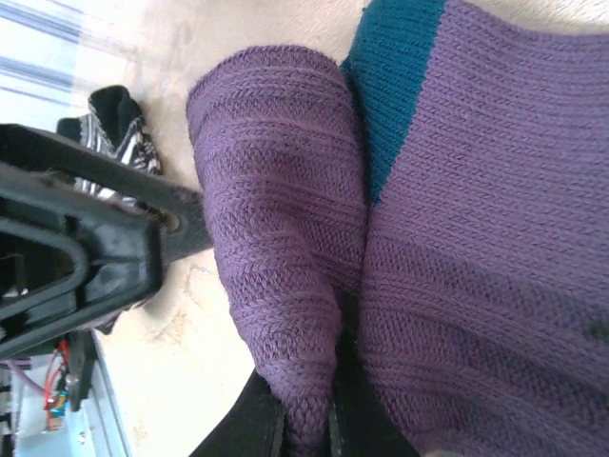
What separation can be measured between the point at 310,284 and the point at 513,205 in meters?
0.04

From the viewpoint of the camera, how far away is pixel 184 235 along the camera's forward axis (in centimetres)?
12.6

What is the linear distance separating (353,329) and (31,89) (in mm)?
659

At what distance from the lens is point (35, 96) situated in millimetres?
555

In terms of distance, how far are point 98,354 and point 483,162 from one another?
1.164 ft

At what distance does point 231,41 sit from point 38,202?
136mm

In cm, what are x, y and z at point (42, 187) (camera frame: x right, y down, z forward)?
(-4.8, -0.7, 6.9)

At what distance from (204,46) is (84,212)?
0.16m

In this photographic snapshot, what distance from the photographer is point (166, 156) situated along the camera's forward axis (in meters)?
0.23

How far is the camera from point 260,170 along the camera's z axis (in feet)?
0.24

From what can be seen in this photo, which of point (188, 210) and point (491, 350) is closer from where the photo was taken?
point (491, 350)

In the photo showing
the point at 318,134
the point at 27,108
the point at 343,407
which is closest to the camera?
the point at 343,407

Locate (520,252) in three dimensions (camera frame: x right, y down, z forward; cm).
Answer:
(4.0, 0.5, 6.8)

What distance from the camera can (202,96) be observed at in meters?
0.08

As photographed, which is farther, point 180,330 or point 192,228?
point 180,330

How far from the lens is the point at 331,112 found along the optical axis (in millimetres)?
81

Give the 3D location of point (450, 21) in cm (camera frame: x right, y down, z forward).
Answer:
(2.8, -3.8, 6.9)

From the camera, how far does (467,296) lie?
2.85 inches

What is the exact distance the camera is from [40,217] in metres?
0.07

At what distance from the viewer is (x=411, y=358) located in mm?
73

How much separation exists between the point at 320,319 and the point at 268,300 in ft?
0.03

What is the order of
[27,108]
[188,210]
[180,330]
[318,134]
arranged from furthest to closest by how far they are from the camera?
[27,108] > [180,330] > [188,210] > [318,134]

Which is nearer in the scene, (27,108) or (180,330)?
(180,330)
